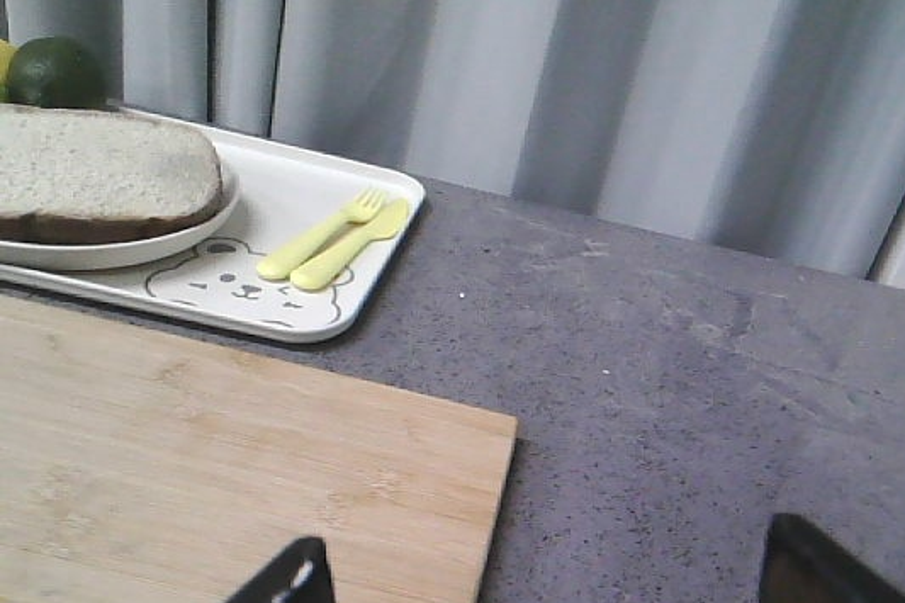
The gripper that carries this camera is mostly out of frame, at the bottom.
Figure out whether the plate located at (107, 255) lies left or right of the hand. Tell me briefly.
Answer: Should be left.
Figure out whether the wooden cutting board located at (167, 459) lies left or right of the hand. Tell me briefly.
Answer: Should be left.
If the gripper moves 69 cm in the direction it points, is it still short of the plate located at (107, 255), or not? Write 1 for yes and 0 for no.
Answer: 0
